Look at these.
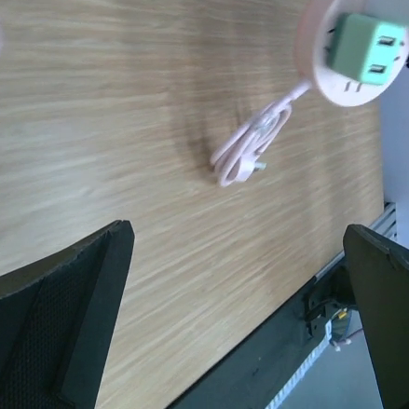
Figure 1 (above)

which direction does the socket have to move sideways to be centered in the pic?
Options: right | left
left
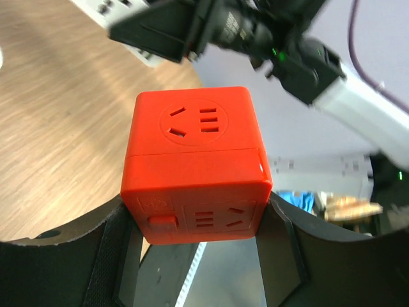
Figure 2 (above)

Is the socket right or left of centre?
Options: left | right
left
